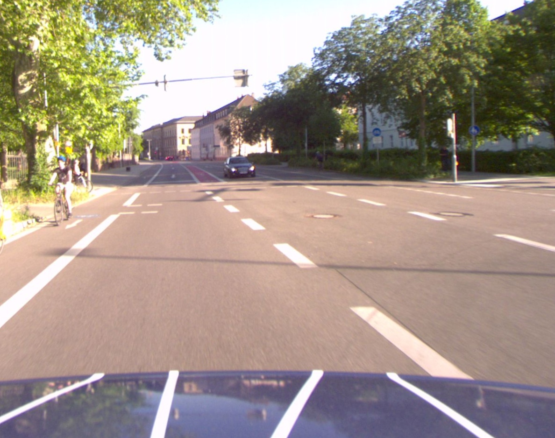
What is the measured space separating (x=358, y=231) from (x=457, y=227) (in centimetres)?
216

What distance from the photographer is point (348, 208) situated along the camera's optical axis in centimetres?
1305

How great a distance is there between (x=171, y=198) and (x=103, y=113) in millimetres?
4565

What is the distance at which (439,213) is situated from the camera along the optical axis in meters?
12.4

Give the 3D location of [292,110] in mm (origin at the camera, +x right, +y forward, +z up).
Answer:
(1170, 47002, 11771)

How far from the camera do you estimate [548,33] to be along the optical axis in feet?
94.1

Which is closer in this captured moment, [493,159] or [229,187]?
[229,187]

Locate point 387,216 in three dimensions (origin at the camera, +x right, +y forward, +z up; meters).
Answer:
(2.52, 11.59, 0.11)

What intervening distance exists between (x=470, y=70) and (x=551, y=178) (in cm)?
675

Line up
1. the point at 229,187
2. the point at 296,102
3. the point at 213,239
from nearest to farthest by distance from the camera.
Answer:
the point at 213,239 → the point at 229,187 → the point at 296,102

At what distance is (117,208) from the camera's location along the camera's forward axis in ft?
46.4

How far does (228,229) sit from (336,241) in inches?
97.8

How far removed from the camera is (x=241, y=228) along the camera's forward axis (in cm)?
993

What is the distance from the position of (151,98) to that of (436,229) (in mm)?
70124

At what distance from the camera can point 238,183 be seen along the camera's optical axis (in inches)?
975

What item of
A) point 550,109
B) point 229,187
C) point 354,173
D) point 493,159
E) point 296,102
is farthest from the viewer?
point 296,102

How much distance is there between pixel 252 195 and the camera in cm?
1753

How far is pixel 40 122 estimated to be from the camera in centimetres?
1405

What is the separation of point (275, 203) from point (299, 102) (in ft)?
107

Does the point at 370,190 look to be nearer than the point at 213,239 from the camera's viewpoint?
No

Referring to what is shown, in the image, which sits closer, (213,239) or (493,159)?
(213,239)

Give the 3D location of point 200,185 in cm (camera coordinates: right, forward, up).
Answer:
(-451, 2386, 183)

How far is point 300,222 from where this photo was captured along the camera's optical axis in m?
10.8
